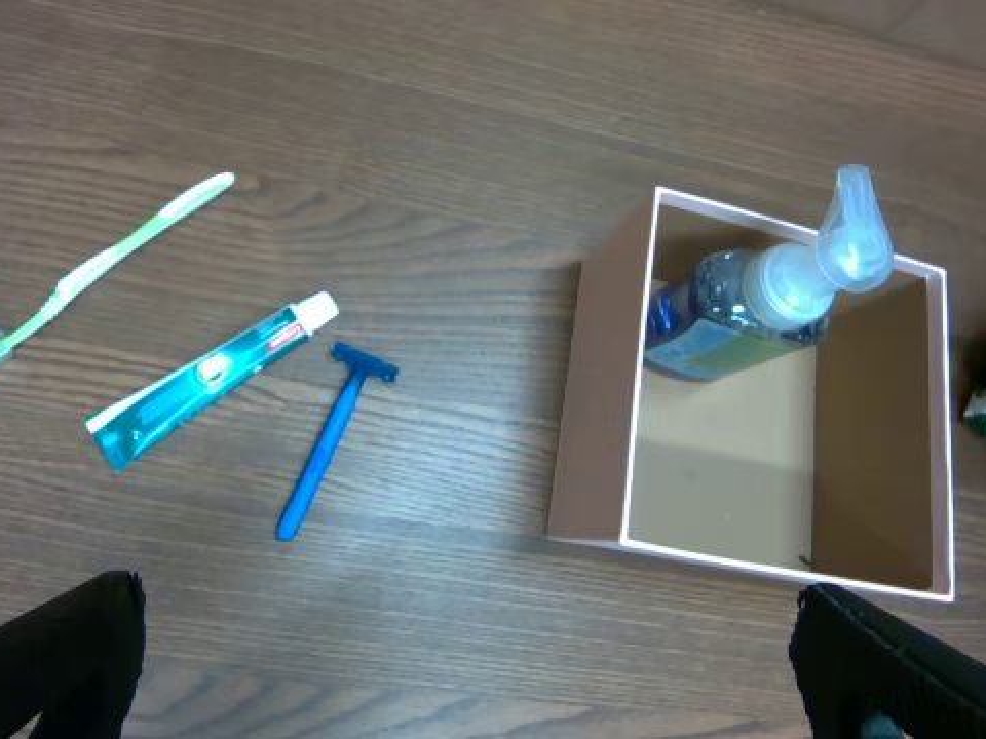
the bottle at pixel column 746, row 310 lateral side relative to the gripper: right
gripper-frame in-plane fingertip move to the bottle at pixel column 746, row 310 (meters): 0.140 right, then 0.050 down
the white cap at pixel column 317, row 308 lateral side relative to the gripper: left
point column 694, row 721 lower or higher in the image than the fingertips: lower
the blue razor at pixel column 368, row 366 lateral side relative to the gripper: left
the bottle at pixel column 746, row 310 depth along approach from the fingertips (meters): 0.249
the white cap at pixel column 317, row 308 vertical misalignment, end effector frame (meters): 0.063 down
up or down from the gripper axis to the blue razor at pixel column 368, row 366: down
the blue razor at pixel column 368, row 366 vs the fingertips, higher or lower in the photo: higher
